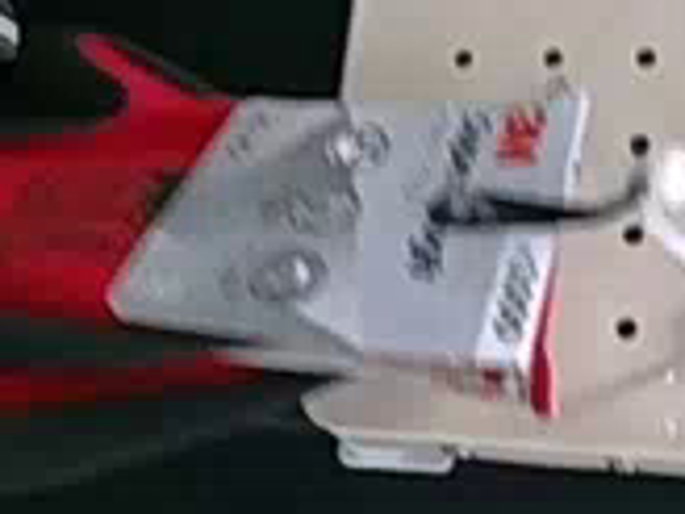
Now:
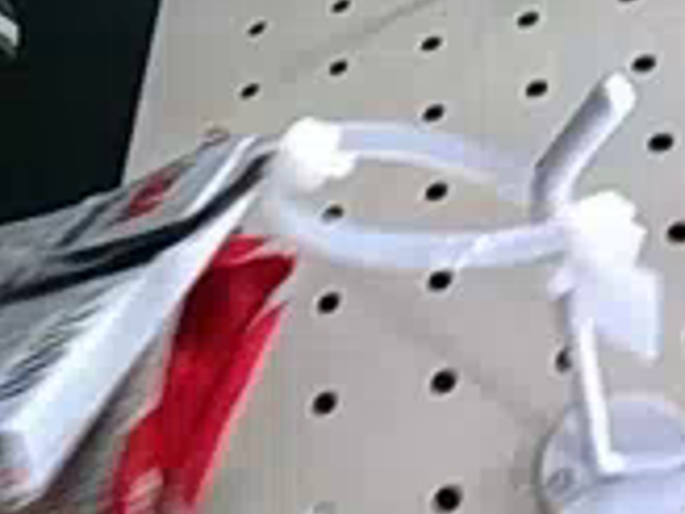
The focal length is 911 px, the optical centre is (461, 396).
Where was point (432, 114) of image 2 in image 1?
out of view
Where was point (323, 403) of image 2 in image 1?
hidden
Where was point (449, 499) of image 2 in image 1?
[627, 328]
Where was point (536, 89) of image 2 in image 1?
out of view
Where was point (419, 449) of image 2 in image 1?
[610, 286]
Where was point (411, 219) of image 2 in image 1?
[621, 80]
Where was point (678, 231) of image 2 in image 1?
out of view
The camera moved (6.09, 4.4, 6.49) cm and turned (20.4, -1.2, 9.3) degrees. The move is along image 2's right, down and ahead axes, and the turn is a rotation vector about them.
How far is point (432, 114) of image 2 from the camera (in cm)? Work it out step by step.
Same point in image 1: out of view, so can't triangulate
Depth: about 25.4 cm
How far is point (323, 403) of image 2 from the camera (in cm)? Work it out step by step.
Same point in image 1: hidden, so can't triangulate
Depth: about 21.5 cm
